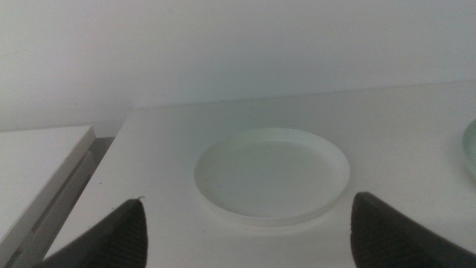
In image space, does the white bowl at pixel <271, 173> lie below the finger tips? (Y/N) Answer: N
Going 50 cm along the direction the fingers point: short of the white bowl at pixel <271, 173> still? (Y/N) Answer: N
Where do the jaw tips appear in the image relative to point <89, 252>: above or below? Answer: above
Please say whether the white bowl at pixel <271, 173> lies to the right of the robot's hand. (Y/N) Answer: Y
